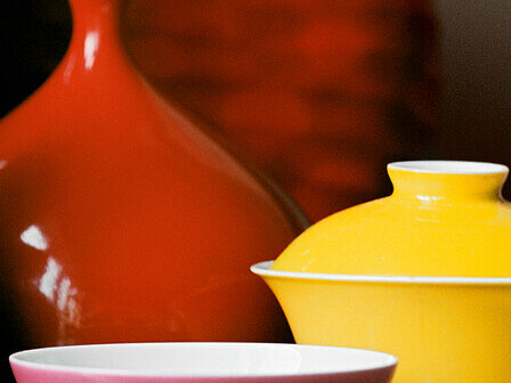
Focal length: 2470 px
> Measure how far pixel x=7, y=75 and the white bowl interior at x=205, y=361 are from each other.
roughly 0.267 m
> I need to know which is nearer the camera, the white bowl interior at x=205, y=361 or pixel x=7, y=75.
the white bowl interior at x=205, y=361
> Is distance camera to pixel x=187, y=17 smaller than 0.44 m?
no
> What depth would a depth sensor at the camera report for pixel x=445, y=364?
roughly 0.750 m
> What is the depth value of pixel x=53, y=307?
roughly 0.799 m
> What is the Euclidean distance between pixel x=445, y=364 and pixel x=187, y=17?
roughly 0.283 m
